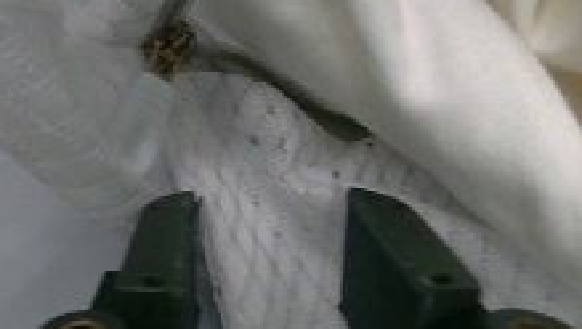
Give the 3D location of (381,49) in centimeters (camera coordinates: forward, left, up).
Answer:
(8.7, -1.3, 1.7)

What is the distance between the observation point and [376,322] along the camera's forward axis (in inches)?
3.37

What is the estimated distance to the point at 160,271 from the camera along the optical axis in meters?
0.075

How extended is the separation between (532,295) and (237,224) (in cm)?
5.3

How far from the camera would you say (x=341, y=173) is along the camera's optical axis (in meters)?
0.102

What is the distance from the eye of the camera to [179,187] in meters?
0.104

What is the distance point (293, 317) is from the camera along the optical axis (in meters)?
0.100

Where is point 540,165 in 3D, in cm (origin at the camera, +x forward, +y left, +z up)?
(9.2, -3.7, 0.0)

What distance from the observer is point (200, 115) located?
104 millimetres

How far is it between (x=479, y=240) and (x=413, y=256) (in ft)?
0.090

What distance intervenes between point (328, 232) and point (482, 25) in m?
0.040

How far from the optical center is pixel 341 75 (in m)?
0.092

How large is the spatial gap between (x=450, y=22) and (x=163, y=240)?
5.3 centimetres

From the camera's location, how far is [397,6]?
0.088m

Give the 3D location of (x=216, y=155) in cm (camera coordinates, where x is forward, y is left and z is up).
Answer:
(10.4, 1.4, 0.2)

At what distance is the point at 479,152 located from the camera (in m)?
0.092

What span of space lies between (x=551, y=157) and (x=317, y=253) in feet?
0.127

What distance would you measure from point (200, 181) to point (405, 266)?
0.042 meters
